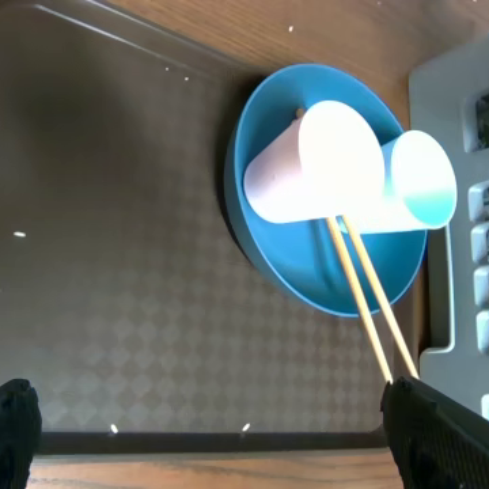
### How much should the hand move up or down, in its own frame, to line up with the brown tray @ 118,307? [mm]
Down 92 millimetres.

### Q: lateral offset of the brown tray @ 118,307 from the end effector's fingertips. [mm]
Left 59 millimetres.

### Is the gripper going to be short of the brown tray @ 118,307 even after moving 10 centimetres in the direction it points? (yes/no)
Yes.

